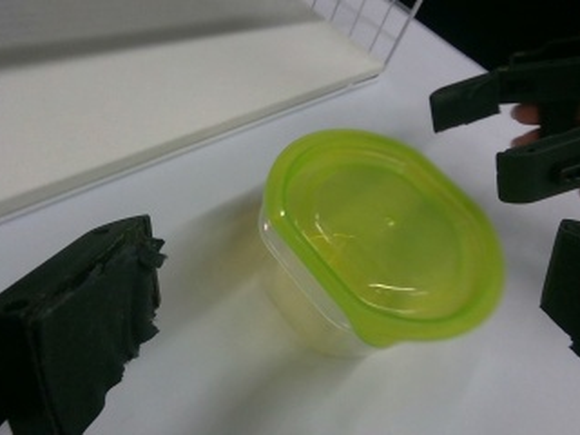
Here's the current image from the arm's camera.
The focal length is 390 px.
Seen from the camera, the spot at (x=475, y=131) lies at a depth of 15 in.
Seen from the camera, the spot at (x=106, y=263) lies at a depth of 3 in.
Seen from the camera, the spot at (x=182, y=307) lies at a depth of 7 in.
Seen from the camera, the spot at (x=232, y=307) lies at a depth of 7 in.
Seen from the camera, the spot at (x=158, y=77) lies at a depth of 10 in.
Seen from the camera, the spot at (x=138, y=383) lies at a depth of 6 in.
